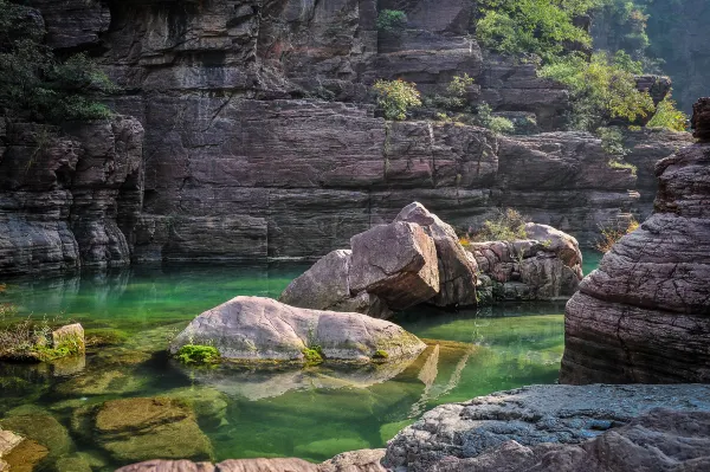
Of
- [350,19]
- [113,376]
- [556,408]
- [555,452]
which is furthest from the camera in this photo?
[350,19]

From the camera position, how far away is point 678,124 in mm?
36844

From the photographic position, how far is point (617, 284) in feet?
23.4

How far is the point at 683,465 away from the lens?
3.37 meters

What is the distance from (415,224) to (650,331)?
23.8 feet

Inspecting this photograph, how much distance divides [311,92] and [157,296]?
48.3 ft

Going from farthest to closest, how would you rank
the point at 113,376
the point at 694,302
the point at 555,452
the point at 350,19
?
1. the point at 350,19
2. the point at 113,376
3. the point at 694,302
4. the point at 555,452

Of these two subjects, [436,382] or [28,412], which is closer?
[28,412]

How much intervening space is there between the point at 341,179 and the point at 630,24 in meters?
40.1

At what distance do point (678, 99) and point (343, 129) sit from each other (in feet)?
137

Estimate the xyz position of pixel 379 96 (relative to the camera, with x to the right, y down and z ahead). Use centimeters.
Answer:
(110, -631, 2931)

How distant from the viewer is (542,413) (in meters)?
5.29

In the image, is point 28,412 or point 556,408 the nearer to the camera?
point 556,408

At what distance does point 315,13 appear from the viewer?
31.2 m

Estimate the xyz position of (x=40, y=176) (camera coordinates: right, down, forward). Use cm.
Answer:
(-1036, -195, 2138)

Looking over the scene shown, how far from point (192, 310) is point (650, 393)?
429 inches

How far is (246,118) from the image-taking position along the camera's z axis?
88.0 ft

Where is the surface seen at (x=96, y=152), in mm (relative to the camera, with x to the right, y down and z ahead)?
(-9136, -2969, 22906)

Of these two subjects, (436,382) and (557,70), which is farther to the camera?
(557,70)

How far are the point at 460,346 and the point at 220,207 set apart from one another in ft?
55.0

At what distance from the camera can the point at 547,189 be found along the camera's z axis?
1187 inches

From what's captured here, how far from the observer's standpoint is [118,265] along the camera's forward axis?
23.5 m

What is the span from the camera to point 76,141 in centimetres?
2248
